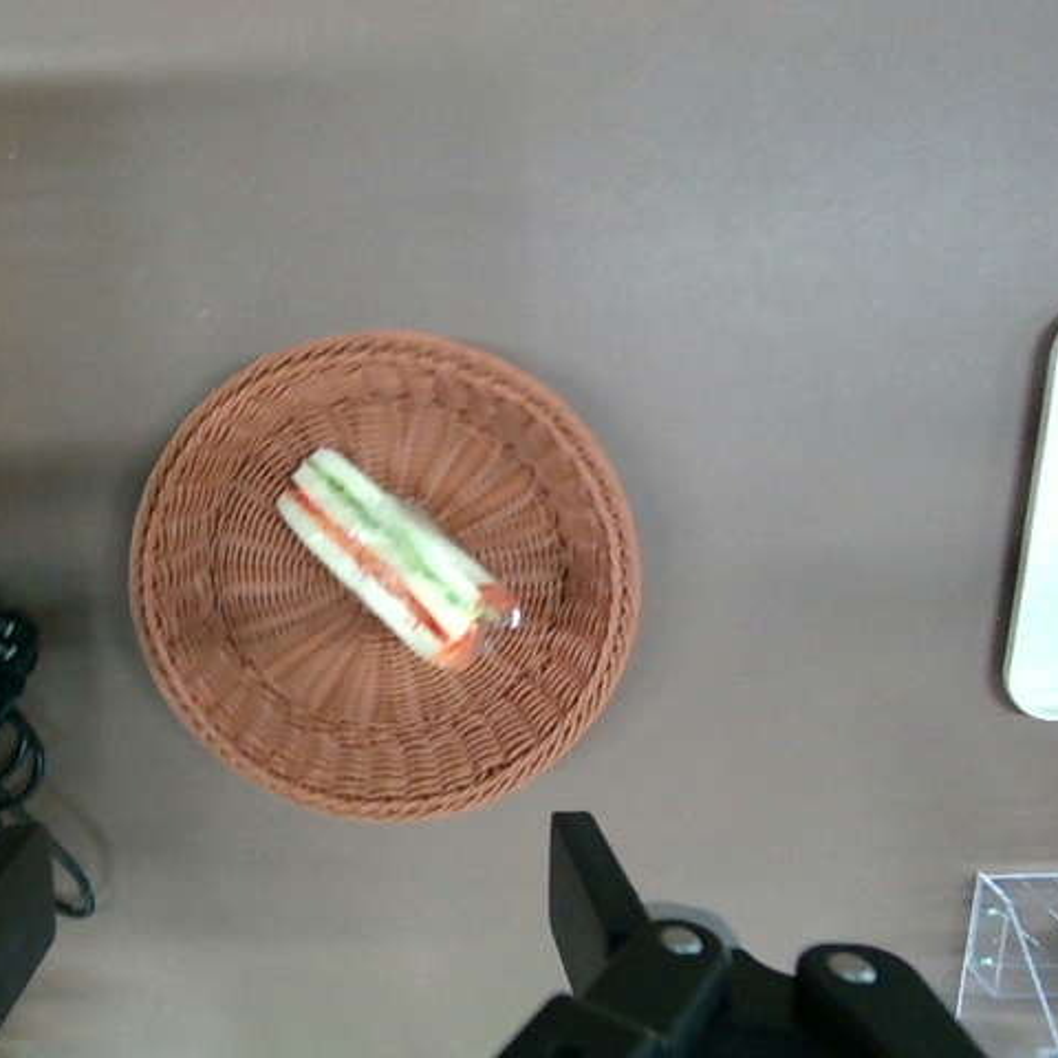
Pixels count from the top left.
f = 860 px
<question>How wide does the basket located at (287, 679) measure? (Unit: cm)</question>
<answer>28.8 cm</answer>
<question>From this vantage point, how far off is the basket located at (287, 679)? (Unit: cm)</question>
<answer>54.6 cm</answer>
